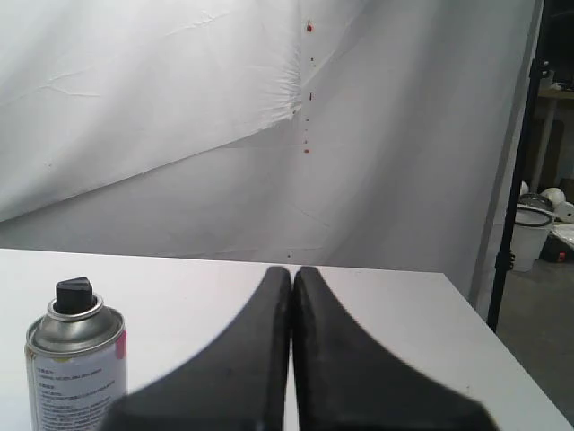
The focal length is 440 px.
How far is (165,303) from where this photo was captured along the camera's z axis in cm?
57.7

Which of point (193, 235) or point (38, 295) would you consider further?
point (193, 235)

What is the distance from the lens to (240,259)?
3.307 ft

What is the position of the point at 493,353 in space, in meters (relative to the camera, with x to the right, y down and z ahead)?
(0.247, 0.186, 0.532)

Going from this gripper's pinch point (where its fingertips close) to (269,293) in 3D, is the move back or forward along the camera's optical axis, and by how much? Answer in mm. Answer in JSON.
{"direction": "back", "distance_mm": 21}

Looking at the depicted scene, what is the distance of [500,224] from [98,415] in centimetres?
96.5

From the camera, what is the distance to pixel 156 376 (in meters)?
0.445

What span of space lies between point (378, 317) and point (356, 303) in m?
0.040

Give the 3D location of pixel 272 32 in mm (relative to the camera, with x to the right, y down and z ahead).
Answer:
(-27, -320, 864)

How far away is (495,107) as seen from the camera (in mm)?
977

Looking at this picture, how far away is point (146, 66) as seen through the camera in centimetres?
86.5

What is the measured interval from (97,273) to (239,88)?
17.81 inches

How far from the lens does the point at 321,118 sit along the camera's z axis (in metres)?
0.943

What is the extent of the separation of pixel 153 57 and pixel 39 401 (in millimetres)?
717

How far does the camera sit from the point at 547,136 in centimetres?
318.9

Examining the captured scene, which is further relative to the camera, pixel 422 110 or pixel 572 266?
pixel 572 266

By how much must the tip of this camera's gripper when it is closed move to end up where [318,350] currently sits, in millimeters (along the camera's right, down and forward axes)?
(4, -8, -45)

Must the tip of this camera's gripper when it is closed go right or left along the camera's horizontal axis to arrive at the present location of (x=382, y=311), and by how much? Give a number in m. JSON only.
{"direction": "right", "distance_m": 0.130}

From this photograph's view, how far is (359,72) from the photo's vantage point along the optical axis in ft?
3.037

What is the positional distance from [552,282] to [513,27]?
2.001 meters

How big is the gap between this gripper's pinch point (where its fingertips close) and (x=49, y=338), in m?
0.215

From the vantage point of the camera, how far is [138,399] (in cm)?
5.7

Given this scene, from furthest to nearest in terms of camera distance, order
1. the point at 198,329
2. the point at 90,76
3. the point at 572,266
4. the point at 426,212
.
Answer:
the point at 572,266 → the point at 426,212 → the point at 90,76 → the point at 198,329

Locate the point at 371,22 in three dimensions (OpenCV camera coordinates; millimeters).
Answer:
(173, -353, 900)

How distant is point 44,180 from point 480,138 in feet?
3.038

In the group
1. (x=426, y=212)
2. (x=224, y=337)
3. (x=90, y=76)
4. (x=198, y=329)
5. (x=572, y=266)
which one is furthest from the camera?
(x=572, y=266)

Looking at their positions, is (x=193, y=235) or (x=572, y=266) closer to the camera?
(x=193, y=235)
